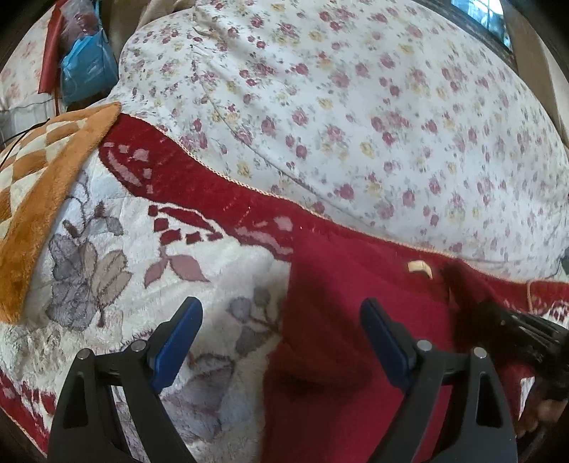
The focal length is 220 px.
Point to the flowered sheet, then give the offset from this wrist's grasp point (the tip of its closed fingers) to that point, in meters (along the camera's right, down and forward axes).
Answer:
(355,106), offset (0.127, -0.258, 0.176)

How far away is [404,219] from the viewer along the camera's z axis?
0.333m

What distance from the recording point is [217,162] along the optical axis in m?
0.352

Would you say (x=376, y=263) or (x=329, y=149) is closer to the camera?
(x=376, y=263)

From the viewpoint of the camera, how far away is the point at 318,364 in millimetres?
130

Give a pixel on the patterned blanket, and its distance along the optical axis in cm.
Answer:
[124, 270], 20.3 cm

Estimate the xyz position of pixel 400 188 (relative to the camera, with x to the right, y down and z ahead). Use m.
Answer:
(0.198, -0.084, 0.318)

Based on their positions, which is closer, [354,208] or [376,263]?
[376,263]

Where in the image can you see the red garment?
(355, 320)

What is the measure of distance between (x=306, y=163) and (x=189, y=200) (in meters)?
0.189

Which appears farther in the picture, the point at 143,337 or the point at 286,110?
the point at 286,110

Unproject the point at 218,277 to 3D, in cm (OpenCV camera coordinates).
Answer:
(-6.3, 3.9, 21.3)

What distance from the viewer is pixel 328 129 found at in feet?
1.040

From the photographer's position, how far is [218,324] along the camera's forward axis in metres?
0.167

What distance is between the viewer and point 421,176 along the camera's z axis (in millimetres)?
307

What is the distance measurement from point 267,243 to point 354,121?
0.247 meters

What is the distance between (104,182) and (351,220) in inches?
14.87

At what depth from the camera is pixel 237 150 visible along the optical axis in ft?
1.116

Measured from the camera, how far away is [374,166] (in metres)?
0.317

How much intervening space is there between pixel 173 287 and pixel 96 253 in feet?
0.384
